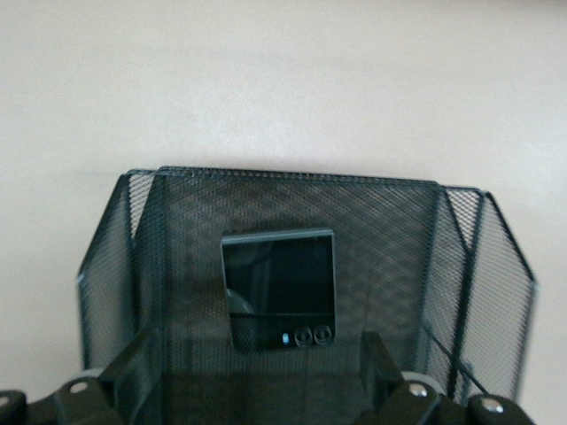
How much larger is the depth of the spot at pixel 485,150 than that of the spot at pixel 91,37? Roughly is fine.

Compared with the spot at pixel 91,37, the spot at pixel 485,150 is farther from the lens by 4 cm.

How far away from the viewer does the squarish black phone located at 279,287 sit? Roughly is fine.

The squarish black phone located at 279,287 is at a depth of 22 cm.

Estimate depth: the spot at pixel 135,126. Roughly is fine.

The spot at pixel 135,126 appears at a camera distance of 28 cm.

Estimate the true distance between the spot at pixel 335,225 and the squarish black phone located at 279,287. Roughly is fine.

The actual distance between the spot at pixel 335,225 and the squarish black phone located at 279,287 is close to 10 cm.

